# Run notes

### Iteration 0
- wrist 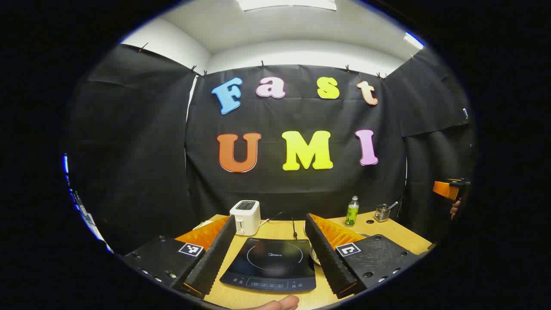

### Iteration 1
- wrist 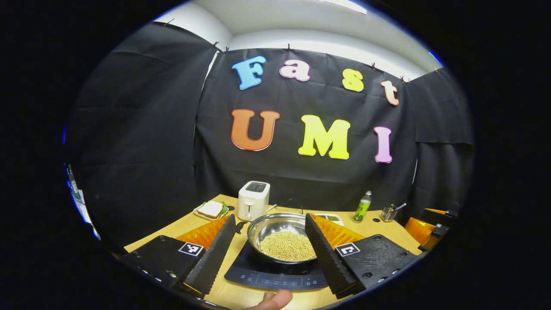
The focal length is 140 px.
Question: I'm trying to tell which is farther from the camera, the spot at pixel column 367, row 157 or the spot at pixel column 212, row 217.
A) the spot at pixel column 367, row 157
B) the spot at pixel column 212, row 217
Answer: A

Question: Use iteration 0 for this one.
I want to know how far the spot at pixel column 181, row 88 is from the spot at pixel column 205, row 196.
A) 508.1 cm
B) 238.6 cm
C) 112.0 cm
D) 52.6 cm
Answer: C

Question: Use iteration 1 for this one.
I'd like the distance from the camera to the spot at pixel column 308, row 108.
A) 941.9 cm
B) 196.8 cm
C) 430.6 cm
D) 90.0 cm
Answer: D

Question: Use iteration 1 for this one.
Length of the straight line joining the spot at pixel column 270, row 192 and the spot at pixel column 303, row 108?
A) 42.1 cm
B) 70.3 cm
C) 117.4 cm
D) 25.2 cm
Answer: B

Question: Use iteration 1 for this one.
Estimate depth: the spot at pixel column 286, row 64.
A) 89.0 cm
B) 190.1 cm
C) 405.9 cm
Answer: A

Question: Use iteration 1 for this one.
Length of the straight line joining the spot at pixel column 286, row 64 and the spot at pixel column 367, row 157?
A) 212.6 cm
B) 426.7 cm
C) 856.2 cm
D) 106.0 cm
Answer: D

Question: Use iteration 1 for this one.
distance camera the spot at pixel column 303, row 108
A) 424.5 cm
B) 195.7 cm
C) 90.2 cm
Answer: C

